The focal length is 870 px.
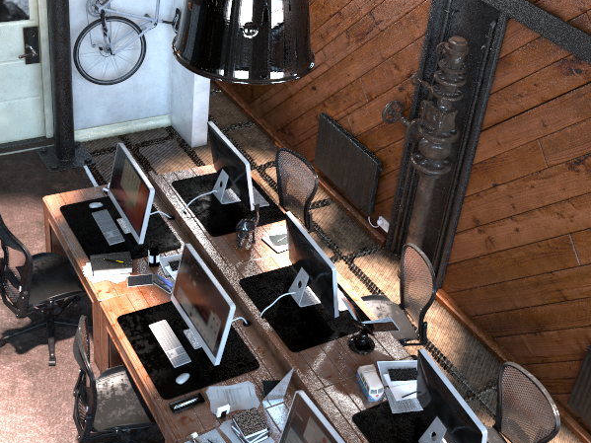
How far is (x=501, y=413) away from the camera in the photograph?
19.3 ft

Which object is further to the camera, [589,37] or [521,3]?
[521,3]

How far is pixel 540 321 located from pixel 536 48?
2.13m

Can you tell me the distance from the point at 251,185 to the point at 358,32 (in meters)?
1.96

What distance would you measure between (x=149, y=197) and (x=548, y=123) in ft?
9.67

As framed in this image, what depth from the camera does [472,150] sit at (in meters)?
6.93

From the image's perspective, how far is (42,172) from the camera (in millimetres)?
8800

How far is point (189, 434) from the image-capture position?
5.40 meters

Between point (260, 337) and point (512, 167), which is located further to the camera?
point (512, 167)

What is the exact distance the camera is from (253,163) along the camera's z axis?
30.7ft

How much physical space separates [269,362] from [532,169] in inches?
94.8

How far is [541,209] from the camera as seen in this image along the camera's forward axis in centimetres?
646

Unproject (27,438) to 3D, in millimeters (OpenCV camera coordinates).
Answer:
(-1807, 1467, 6194)

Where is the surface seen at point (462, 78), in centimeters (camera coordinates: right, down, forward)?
(133, -114, 686)

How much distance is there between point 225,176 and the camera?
23.9 ft

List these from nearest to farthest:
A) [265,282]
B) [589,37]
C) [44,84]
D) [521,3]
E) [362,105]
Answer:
1. [589,37]
2. [521,3]
3. [265,282]
4. [362,105]
5. [44,84]

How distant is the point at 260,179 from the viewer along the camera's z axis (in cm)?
911

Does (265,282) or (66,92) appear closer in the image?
(265,282)

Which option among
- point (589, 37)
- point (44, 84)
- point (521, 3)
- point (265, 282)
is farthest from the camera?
point (44, 84)

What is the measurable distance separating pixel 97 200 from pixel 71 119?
6.02ft

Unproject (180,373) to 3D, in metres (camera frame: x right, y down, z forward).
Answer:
(-0.74, 0.98, 5.79)

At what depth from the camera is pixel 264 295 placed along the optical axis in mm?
6486

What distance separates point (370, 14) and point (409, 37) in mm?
587
